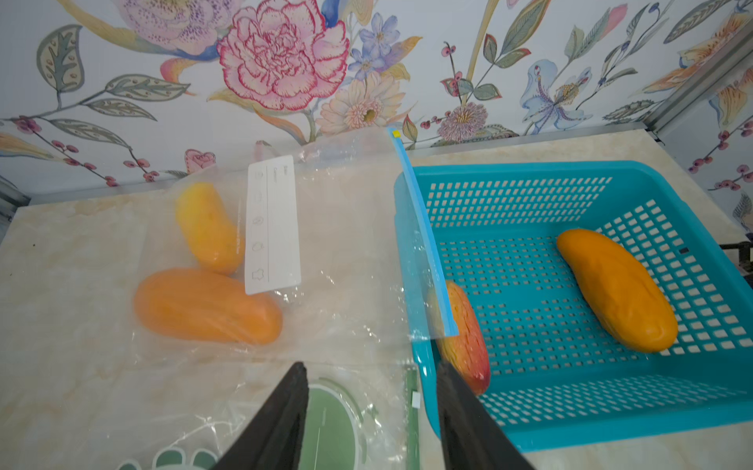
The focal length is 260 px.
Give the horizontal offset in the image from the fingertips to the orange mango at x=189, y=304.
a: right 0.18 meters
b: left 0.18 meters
b
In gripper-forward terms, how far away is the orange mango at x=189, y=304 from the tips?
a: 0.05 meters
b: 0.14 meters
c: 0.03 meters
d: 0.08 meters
b
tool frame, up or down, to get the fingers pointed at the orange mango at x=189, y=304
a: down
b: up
a
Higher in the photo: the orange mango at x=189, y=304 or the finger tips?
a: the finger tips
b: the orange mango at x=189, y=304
b
